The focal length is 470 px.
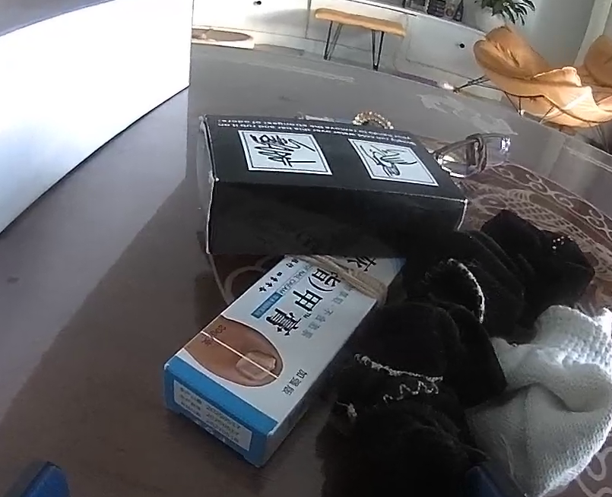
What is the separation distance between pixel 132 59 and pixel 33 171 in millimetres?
112

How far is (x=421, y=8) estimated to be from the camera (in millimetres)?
2476

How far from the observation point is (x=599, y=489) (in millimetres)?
139

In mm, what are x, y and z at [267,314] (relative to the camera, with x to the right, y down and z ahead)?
(-13, 22, 154)

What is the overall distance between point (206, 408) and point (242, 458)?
0.020 metres

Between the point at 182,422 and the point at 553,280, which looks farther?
the point at 553,280

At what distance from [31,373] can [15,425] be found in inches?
0.85

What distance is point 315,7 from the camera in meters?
2.444

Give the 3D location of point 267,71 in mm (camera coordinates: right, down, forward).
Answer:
(-36, -186, 465)

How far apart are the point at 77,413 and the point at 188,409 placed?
37 mm

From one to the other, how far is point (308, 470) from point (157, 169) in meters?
0.195

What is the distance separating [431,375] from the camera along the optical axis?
0.130 meters

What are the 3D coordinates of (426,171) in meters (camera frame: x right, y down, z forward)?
(0.049, -0.033, 0.188)

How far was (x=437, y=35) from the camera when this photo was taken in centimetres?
244.0

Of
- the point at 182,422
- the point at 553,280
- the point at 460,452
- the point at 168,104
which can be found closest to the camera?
the point at 460,452

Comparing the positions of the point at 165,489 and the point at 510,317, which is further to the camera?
the point at 510,317

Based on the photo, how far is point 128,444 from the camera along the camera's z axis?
0.128 metres

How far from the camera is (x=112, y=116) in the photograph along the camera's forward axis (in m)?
0.277

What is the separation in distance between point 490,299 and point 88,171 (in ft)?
0.735

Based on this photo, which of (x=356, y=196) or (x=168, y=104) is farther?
(x=168, y=104)

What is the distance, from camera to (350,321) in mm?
157

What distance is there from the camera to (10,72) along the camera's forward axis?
0.168 meters

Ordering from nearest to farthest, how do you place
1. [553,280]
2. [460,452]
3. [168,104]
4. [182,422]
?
[460,452]
[182,422]
[553,280]
[168,104]
